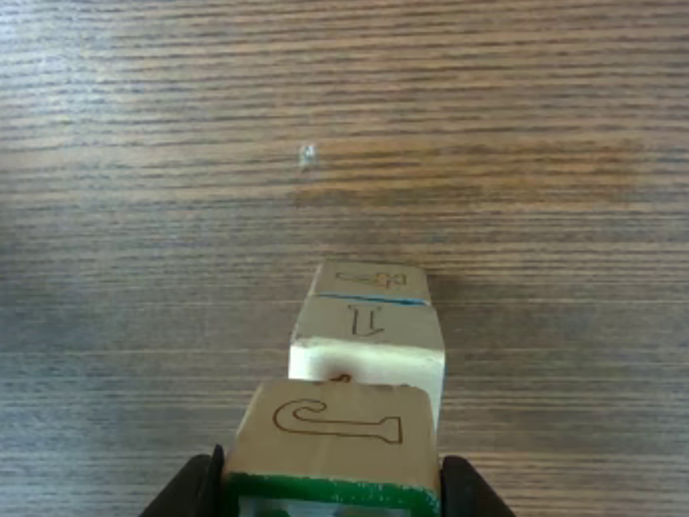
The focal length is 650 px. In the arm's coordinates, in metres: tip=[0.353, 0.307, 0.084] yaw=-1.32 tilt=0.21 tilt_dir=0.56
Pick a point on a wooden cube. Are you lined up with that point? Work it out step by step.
Wooden cube: pixel (329, 483)
Spot straight below the gripper: (329, 487)
Error right in the image ≈ 0.001 m
Error up in the image ≈ 0.006 m
Image right, in the arm's axes = (cos(yaw), sin(yaw)) = (cos(-1.32), sin(-1.32)) = (0.248, -0.969)
Image up, in the arm's axes = (-sin(yaw), cos(yaw)) = (0.969, 0.248)
Move = error right × image right + error up × image up = 0.001 × (0.248, -0.969) + 0.006 × (0.969, 0.248) = (0.006, 0.001) m
New position = tip + move = (0.353, 0.307) + (0.006, 0.001) = (0.359, 0.308) m
Length of the move = √(0.006² + 0.001²) = 0.006 m
Lined up (within 0.02 m)? 0.006 < 0.02, so yes
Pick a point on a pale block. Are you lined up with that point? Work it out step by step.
Pale block: pixel (365, 341)
Spot straight below the gripper: (329, 487)
Error right in the image ≈ 0.004 m
Error up in the image ≈ 0.008 m
Image right, in the arm's axes = (cos(yaw), sin(yaw)) = (cos(-1.32), sin(-1.32)) = (0.248, -0.969)
Image up, in the arm's axes = (-sin(yaw), cos(yaw)) = (0.969, 0.248)
Move = error right × image right + error up × image up = 0.004 × (0.248, -0.969) + 0.008 × (0.969, 0.248) = (0.009, -0.002) m
New position = tip + move = (0.353, 0.307) + (0.009, -0.002) = (0.362, 0.305) m
Length of the move = √(0.009² + (-0.002)²) = 0.009 m
Lined up (within 0.02 m)? 0.009 < 0.02, so yes
